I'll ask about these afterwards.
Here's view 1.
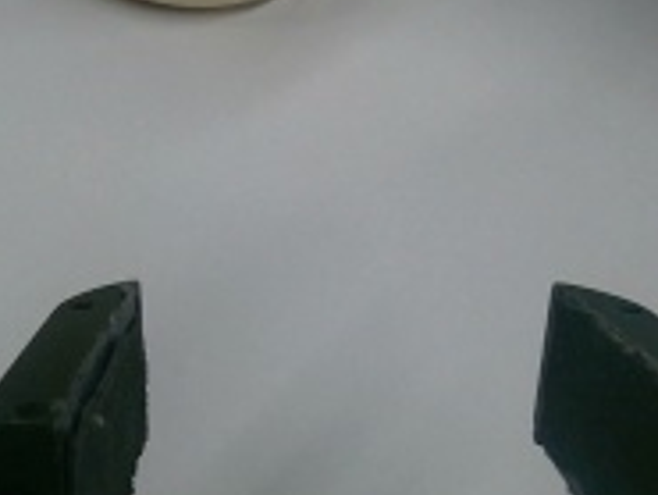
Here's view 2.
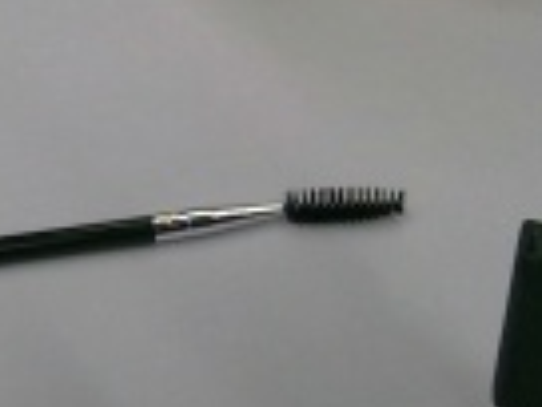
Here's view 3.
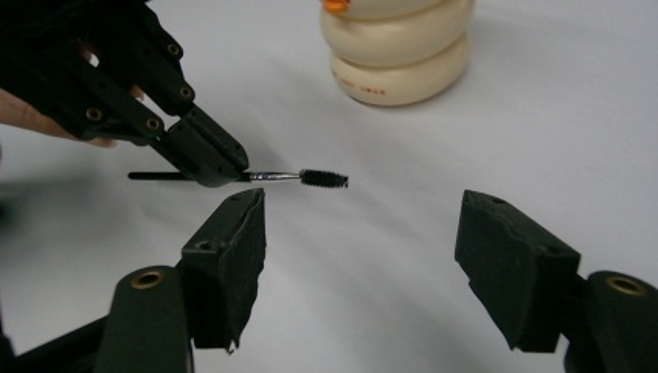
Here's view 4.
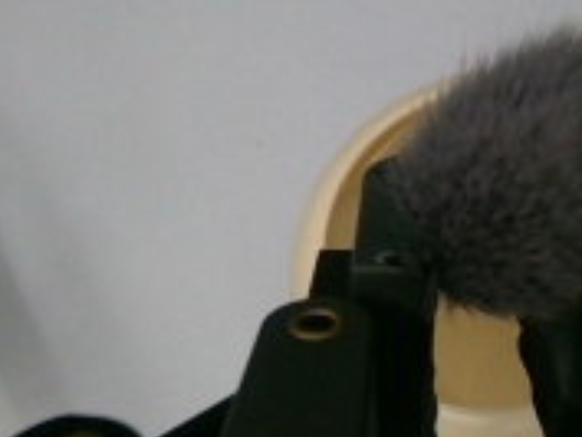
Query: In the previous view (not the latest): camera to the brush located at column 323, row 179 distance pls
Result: 0.157 metres
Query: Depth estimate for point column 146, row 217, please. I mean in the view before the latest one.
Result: 0.239 metres
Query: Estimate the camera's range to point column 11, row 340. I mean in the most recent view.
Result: 0.325 metres
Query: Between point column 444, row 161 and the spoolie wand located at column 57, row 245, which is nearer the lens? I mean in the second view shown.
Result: the spoolie wand located at column 57, row 245
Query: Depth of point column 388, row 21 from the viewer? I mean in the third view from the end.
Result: 0.246 metres
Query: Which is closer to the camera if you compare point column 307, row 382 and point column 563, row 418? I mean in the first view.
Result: point column 563, row 418
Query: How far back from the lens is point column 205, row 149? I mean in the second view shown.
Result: 0.209 metres
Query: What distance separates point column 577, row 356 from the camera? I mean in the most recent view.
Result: 0.076 metres
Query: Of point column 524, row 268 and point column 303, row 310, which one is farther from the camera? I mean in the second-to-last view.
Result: point column 303, row 310
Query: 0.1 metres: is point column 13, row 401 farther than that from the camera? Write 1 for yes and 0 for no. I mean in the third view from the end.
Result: 1
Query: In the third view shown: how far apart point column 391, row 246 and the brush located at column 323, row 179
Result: 0.056 metres
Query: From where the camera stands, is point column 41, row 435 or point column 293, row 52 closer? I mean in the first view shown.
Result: point column 41, row 435
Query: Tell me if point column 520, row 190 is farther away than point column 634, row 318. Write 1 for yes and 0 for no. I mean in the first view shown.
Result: 1
